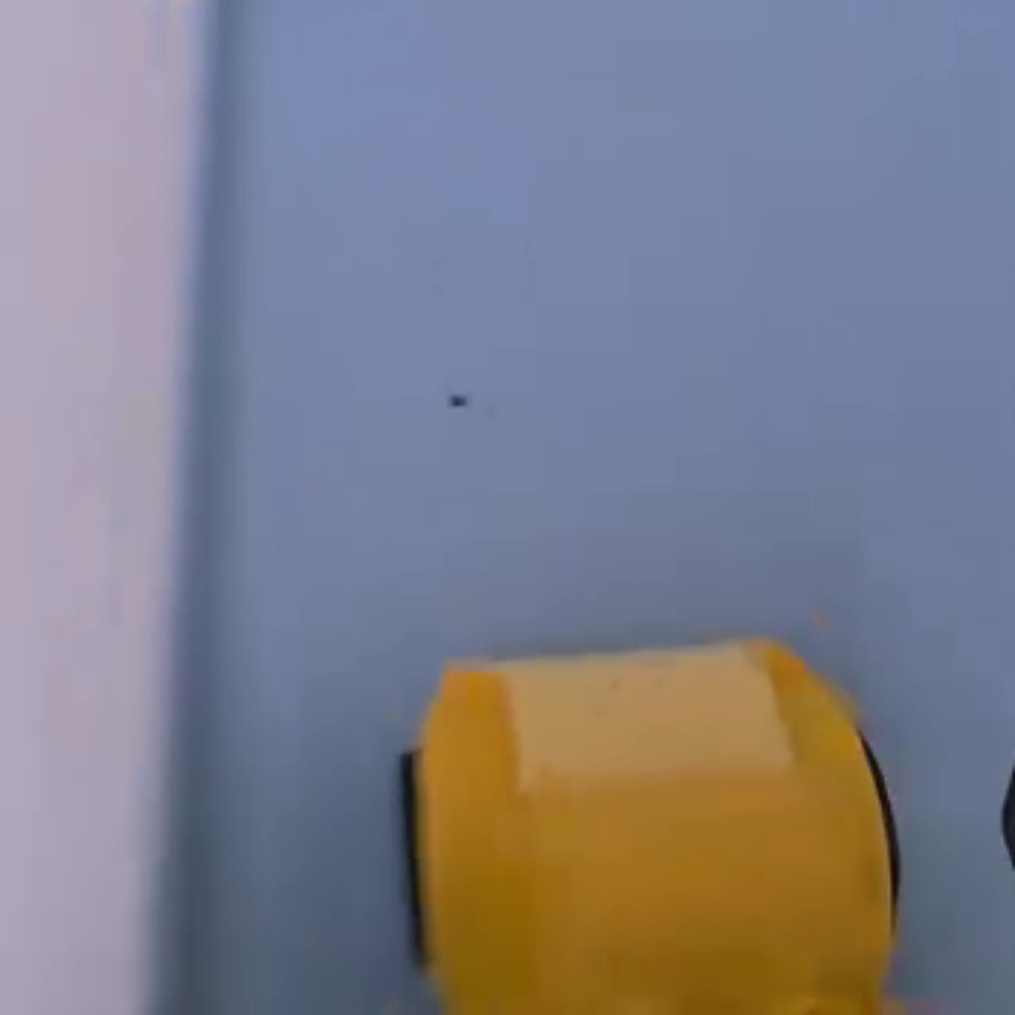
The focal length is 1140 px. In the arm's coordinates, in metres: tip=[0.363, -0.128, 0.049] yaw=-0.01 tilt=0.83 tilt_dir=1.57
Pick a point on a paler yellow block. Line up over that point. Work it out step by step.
Paler yellow block: at (653, 833)
Spot straight below the gripper: (462, 789)
Offset right in the picture ≈ 0.022 m
Offset up in the picture ≈ -0.005 m
Picture right, in the arm's axes = (cos(yaw), sin(yaw)) = (cos(-0.01), sin(-0.01)) = (1.000, -0.010)
Picture up, in the arm's axes = (-sin(yaw), cos(yaw)) = (0.010, 1.000)
Move = offset right × picture right + offset up × picture up = 0.022 × (1.000, -0.010) + (-0.005) × (0.010, 1.000) = (0.022, -0.005) m
New position = tip + move = (0.363, -0.128) + (0.022, -0.005) = (0.385, -0.133) m
Length of the move = √(0.022² + (-0.005)²) = 0.023 m
Lined up already (within 0.02 m)? 0.023 ≥ 0.02, so no
